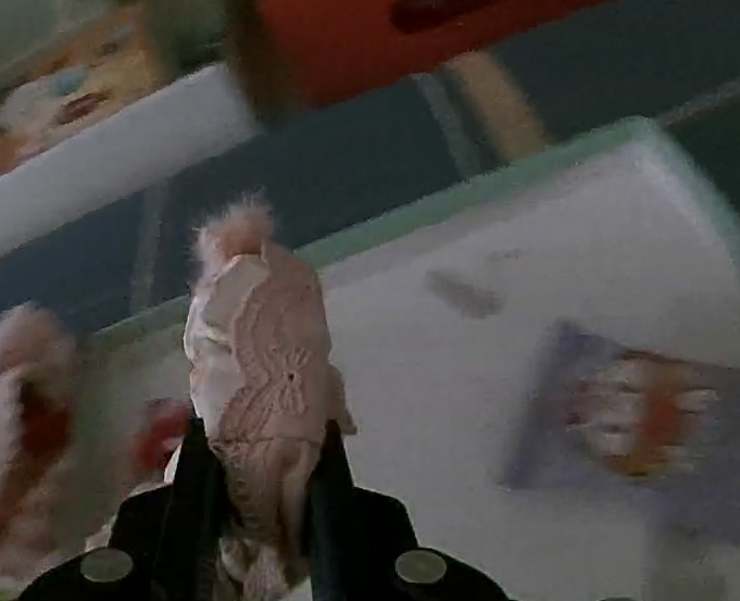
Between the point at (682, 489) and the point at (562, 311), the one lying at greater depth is the point at (562, 311).
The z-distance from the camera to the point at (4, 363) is 30 centimeters.
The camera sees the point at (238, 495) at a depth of 10 centimeters.
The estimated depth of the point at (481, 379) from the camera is 27 centimeters.
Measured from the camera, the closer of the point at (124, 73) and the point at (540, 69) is the point at (540, 69).
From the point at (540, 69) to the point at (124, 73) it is 36 centimeters.
